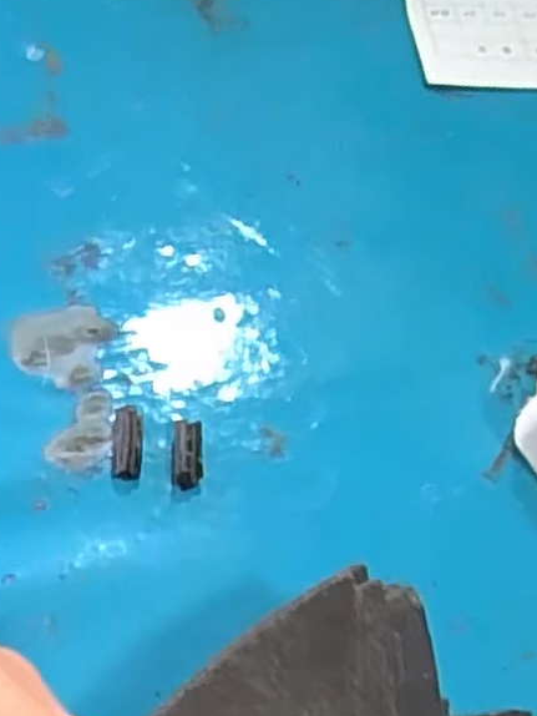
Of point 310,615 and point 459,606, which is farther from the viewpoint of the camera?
point 459,606

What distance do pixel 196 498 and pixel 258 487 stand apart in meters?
0.02

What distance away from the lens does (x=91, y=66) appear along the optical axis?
395mm

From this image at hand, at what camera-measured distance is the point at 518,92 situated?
0.42 meters

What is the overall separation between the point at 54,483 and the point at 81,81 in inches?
7.07

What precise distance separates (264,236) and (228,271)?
23mm

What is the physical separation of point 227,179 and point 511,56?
0.15m

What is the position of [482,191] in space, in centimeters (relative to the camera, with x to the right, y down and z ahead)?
(8.5, -6.6, 39.0)

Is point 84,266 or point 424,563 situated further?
point 84,266

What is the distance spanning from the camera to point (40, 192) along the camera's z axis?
367 millimetres

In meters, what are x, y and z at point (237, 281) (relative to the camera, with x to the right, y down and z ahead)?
(-0.012, -0.029, 0.354)

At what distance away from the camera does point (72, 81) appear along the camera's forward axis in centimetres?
39.2

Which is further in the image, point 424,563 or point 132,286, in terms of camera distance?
point 132,286

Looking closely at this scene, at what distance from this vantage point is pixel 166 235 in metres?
0.36

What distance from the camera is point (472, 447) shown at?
33.4 cm

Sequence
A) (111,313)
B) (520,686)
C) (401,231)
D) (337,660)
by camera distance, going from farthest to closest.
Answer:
(401,231), (111,313), (520,686), (337,660)

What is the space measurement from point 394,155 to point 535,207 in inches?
2.33

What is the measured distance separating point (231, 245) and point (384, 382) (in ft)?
0.26

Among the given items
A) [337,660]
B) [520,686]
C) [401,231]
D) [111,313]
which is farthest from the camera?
[401,231]

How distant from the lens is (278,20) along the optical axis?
41.7cm

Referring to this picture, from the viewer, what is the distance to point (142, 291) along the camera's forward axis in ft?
1.13

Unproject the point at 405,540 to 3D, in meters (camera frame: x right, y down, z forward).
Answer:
(0.044, 0.060, 0.315)

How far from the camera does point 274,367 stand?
1.122 feet
